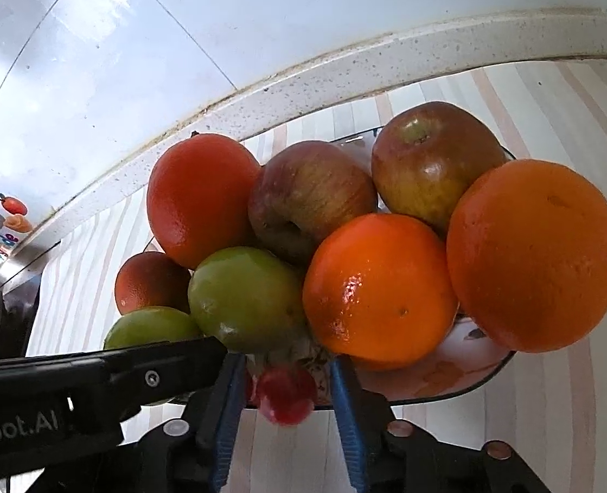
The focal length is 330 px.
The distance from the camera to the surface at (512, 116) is 18.9 cm.
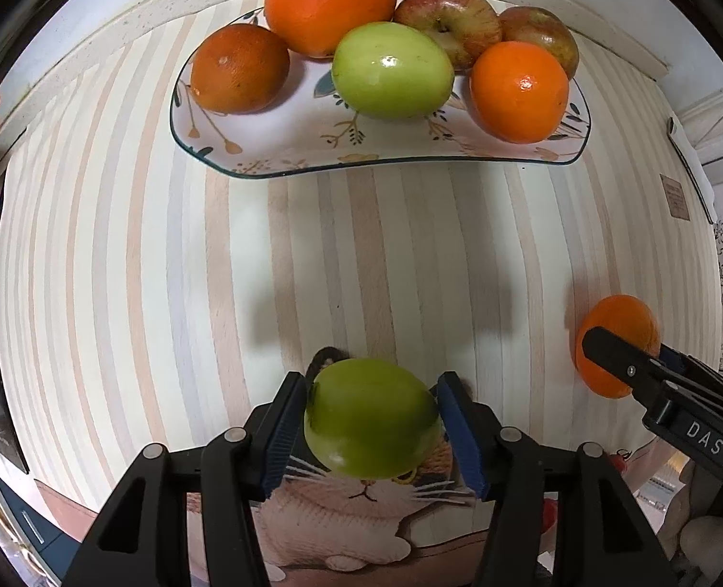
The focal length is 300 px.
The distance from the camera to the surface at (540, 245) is 15.6 cm.
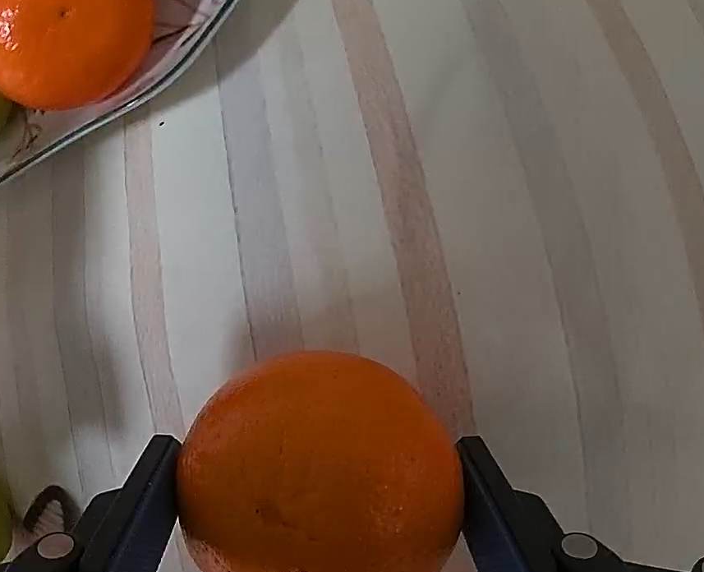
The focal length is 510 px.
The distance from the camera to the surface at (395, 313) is 13.7 cm.
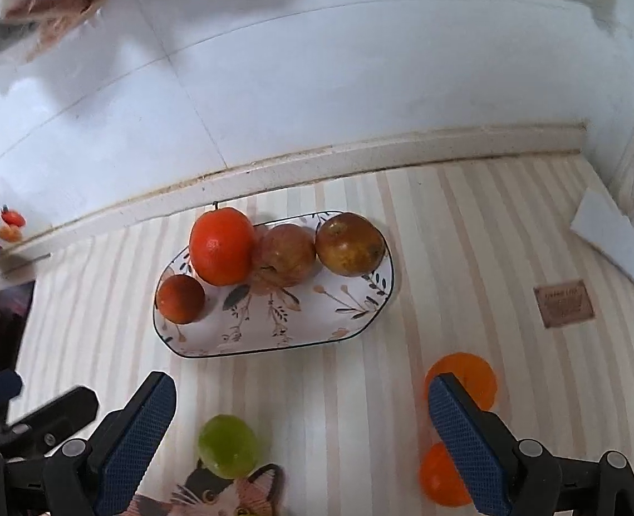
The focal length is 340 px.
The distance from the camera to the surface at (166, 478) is 28.7 cm.
